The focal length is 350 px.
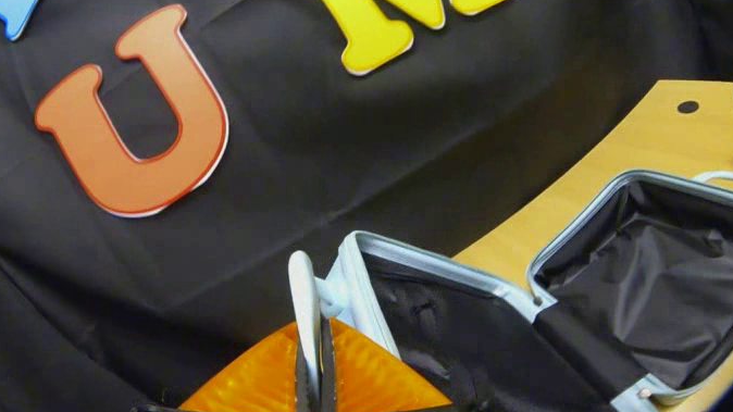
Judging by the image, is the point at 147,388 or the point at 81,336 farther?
the point at 147,388

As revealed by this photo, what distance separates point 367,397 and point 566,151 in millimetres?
587

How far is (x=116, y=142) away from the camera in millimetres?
389

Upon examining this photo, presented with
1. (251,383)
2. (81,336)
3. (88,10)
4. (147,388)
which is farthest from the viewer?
(147,388)

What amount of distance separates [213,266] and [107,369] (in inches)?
13.31

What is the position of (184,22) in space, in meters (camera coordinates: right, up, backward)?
(-0.244, 0.285, -0.366)

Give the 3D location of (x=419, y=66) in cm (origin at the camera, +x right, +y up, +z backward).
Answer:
(7.6, 21.0, -43.2)

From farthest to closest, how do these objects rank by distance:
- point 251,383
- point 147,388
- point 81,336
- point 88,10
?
point 147,388 > point 81,336 > point 88,10 > point 251,383

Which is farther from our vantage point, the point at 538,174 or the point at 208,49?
the point at 538,174

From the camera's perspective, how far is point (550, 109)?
491 millimetres

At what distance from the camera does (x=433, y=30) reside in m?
0.42

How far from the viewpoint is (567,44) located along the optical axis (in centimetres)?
46.5

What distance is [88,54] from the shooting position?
0.35 meters

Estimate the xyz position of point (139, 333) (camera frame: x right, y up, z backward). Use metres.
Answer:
(-0.372, -0.260, -0.465)

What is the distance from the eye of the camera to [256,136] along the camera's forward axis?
0.43m

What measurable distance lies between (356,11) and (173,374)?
744 mm

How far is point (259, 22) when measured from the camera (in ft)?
1.26

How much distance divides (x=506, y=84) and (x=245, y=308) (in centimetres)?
54.7

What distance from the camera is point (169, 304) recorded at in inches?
18.07

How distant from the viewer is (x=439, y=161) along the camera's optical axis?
1.561 ft

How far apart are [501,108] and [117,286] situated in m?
0.66

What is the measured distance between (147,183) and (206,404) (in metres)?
0.44

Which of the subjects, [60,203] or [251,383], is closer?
[251,383]
